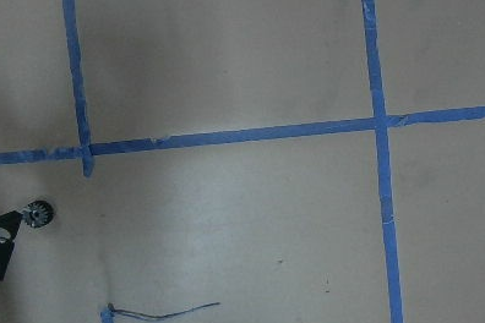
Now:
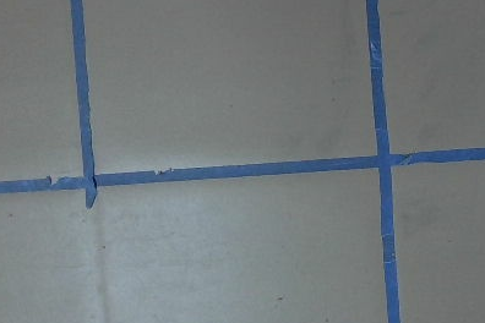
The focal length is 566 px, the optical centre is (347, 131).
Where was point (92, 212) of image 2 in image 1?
[90, 181]
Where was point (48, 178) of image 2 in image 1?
[44, 148]
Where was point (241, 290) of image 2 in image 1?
[242, 254]
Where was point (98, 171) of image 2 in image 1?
[94, 141]
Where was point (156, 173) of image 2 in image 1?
[152, 140]
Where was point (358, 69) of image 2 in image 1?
[351, 30]
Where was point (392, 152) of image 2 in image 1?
[388, 113]
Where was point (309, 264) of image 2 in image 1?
[308, 227]
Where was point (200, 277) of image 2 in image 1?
[200, 242]
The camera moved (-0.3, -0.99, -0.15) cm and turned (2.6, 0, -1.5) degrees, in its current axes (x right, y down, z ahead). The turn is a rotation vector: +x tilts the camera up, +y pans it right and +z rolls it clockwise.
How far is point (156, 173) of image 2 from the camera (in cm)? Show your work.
In image 1: (152, 140)
Lens distortion: small
Corrected for the turn = (152, 140) rotated by (-2.6, 0, 1.5) degrees = (151, 161)
Shift in y = 161 - 173 = -12 px
Pixels from centre = 161 - 131 = 30 px
Depth = (focal length × move down - pixels from centre × move ahead) / shift = (566 × (-0.99) - 30 × (-0.15)) / (-12) = (-560.34 - (-4.5)) / (-12) = -555.84 / (-12) = 46.3 cm
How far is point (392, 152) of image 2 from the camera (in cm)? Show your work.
In image 1: (388, 113)
Lens distortion: small
Corrected for the turn = (388, 113) rotated by (-2.6, 0, 1.5) degrees = (388, 140)
Shift in y = 140 - 152 = -12 px
Pixels from centre = 140 - 131 = 9 px
Depth = (focal length × move down - pixels from centre × move ahead) / shift = (566 × (-0.99) - 9 × (-0.15)) / (-12) = (-560.34 - (-1.35)) / (-12) = -558.99 / (-12) = 46.6 cm
